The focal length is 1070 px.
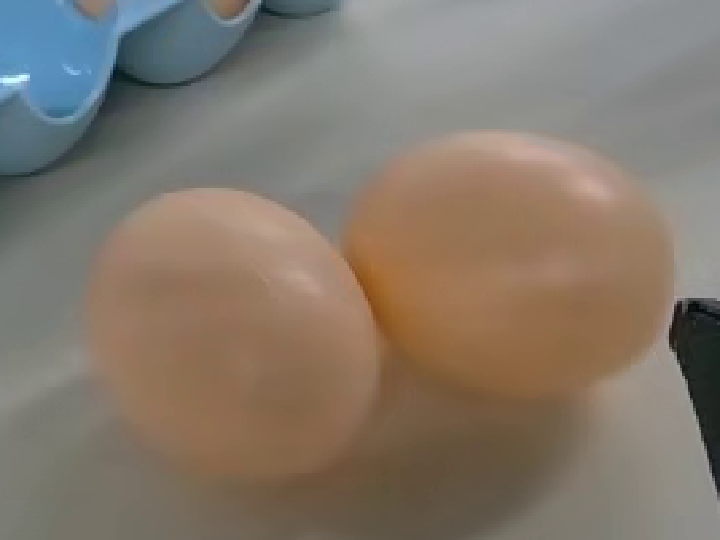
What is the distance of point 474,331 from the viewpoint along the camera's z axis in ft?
0.523

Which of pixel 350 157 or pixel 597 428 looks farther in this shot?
pixel 350 157

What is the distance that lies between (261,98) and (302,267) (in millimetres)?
104

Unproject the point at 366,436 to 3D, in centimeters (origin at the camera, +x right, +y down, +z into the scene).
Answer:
(0.1, 2.7, 17.1)

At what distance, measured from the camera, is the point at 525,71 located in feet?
0.832

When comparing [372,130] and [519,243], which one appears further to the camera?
[372,130]

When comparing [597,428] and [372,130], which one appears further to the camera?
[372,130]

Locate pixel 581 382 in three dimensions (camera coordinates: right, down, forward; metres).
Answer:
(0.033, 0.017, 0.166)

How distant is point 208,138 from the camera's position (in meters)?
0.238

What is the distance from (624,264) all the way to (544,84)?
10.0 centimetres

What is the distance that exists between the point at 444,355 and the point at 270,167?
0.080 meters

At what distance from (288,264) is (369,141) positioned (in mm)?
88

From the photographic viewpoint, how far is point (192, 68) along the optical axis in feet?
0.790

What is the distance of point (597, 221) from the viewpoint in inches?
6.24

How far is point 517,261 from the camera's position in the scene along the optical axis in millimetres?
156

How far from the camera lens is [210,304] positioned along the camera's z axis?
15.0cm

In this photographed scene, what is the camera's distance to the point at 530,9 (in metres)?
0.274

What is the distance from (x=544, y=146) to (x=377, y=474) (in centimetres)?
5.7

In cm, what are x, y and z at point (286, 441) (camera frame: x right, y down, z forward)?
(-1.1, 2.5, 15.2)

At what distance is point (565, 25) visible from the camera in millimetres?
268

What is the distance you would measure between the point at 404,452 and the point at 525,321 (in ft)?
0.097
